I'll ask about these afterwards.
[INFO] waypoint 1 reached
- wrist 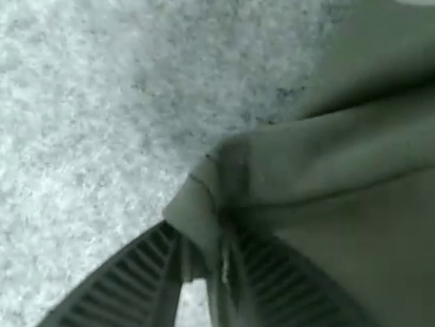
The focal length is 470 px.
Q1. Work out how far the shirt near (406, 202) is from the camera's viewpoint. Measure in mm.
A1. ~128 millimetres

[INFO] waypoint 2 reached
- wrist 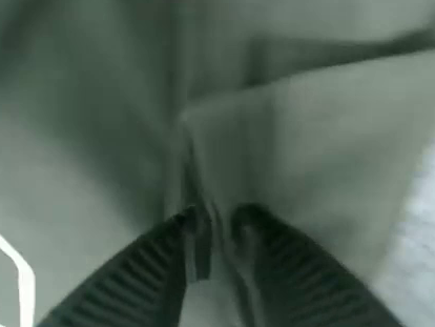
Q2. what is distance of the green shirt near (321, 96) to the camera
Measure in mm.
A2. ~130 millimetres

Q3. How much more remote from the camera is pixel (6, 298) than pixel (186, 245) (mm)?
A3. ~36 millimetres

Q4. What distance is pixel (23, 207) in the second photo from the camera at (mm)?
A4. ~143 millimetres

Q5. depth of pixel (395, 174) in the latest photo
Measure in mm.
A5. ~136 millimetres

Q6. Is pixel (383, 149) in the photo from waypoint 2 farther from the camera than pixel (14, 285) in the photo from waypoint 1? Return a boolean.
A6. false

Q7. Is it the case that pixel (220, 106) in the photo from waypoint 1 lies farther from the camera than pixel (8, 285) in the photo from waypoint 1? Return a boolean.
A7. false

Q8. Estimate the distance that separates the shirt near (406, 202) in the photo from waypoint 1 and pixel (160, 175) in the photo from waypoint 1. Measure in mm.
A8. ~70 millimetres

